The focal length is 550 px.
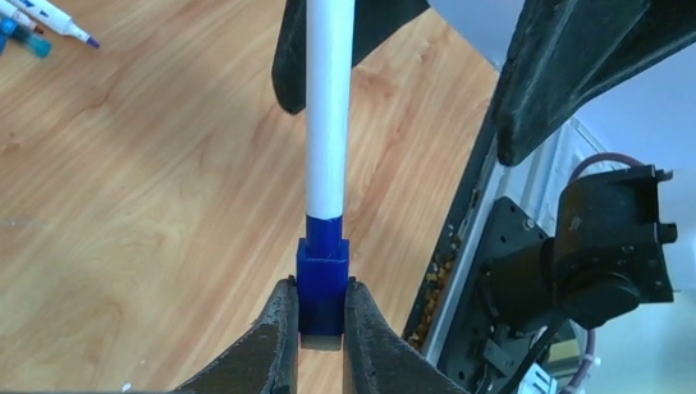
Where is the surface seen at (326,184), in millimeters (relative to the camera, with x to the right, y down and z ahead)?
(-5, -3, 126)

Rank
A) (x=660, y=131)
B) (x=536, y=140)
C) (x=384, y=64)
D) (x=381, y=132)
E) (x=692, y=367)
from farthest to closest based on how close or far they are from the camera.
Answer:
(x=660, y=131) > (x=692, y=367) > (x=384, y=64) > (x=381, y=132) > (x=536, y=140)

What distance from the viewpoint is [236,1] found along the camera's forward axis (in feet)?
1.415

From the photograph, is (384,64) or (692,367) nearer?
(384,64)

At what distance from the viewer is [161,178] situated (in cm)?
33.2

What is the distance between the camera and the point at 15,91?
0.996ft

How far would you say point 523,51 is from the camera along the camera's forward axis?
0.101 m

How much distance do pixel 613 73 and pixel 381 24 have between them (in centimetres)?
6.5

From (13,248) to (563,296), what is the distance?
33.0 centimetres

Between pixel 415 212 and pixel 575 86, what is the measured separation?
0.334m

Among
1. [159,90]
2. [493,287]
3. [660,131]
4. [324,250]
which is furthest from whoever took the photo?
[660,131]

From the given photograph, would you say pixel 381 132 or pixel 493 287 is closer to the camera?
pixel 493 287

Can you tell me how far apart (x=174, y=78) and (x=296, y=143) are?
0.095m

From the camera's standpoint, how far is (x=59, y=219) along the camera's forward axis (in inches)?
11.31

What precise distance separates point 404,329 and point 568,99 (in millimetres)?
308

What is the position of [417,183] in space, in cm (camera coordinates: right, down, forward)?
(5.7, -1.0, 46.3)

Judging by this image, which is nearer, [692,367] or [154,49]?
[154,49]

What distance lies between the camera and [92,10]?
1.163 feet

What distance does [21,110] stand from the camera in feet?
0.987

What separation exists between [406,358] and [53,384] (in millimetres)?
229

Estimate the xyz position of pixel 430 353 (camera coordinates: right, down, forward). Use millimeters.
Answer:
(60, 114, 398)

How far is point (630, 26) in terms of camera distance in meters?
0.135

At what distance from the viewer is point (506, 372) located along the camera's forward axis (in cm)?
42.1
